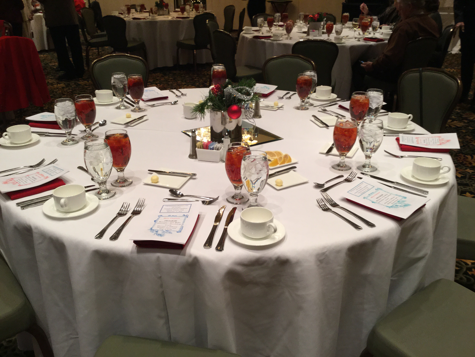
How long do you think the tall water goblet @ (236,170) is? Tell me briefly. That's around 0.17 m.
How long do you think the centerpiece arrangement @ (227,107) is? Tell me briefly. That's around 0.24 m.
How long do you think the dinner knife @ (397,183) is? Tell me briefly. That's around 0.20 m.
How long do you think the silver fork @ (410,156) is? Tell me briefly. That's around 0.19 m.
How long do you think the printed program card @ (383,198) is? Tell me briefly. That's around 0.21 m.
Estimate the camera's range to the centerpiece arrangement @ (227,107). Tell me briefly. Somewhere near 1.85 m.
Now determine: the silver fork @ (410,156) or the red cloth napkin @ (164,243), which is farther from the camera? Tell me briefly. The silver fork lies farther out.
what depth is the tall water goblet @ (236,170) at
Tell me briefly. Maybe 1.51 m.
